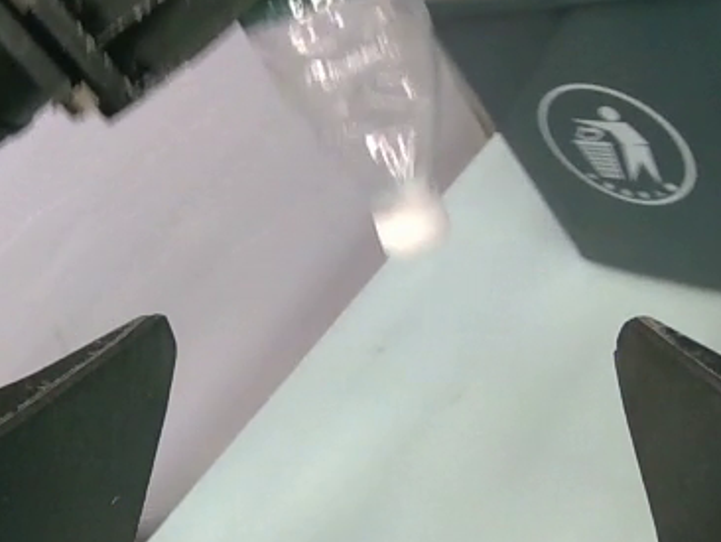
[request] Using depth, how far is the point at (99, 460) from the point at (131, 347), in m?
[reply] 0.020 m
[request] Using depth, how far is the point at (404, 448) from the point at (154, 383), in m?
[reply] 0.641 m
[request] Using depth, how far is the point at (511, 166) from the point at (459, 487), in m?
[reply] 0.453 m
